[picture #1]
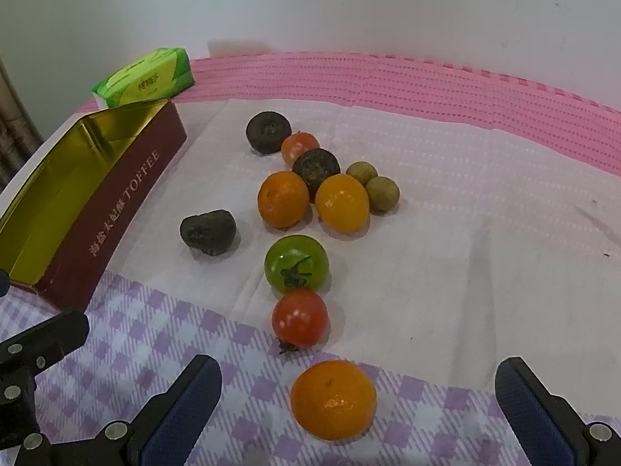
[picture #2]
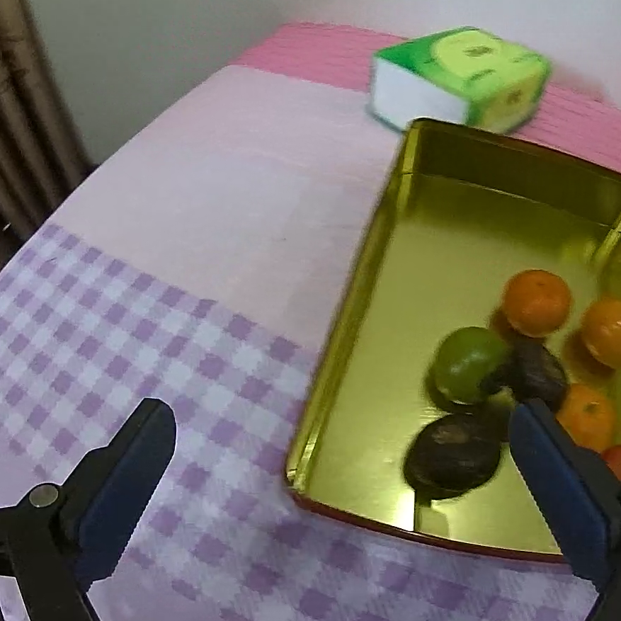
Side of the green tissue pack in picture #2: right.
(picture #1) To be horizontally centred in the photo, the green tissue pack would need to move right.
